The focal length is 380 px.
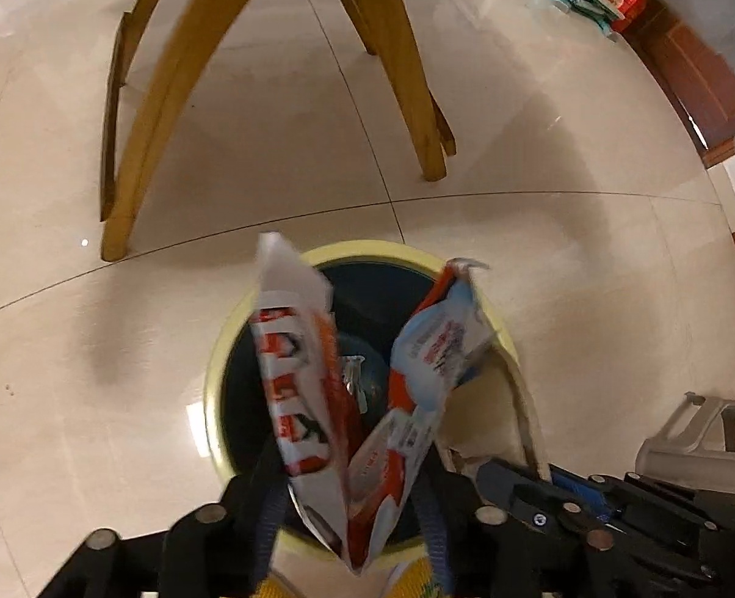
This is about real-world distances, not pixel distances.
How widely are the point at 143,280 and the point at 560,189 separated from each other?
2.474ft

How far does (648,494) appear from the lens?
109 millimetres

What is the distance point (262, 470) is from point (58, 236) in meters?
0.58

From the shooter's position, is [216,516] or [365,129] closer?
[216,516]

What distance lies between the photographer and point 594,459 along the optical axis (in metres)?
0.55

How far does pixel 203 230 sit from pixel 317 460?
46.9cm

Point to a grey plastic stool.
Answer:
(701, 438)

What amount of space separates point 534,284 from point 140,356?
2.008 ft

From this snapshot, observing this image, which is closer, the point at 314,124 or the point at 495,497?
the point at 495,497

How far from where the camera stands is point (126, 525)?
1.186 feet

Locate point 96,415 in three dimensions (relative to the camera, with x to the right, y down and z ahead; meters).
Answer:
(-0.363, 0.144, 0.390)

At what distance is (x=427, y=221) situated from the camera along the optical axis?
0.57 metres

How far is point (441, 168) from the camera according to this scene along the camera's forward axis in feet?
1.79

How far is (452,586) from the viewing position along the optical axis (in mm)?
61

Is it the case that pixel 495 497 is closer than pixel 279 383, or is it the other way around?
pixel 279 383

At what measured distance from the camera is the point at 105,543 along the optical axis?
5.5 centimetres

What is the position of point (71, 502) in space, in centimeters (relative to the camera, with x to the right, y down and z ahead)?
(-41.8, 27.0, 34.5)

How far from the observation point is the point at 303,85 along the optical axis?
0.58 meters
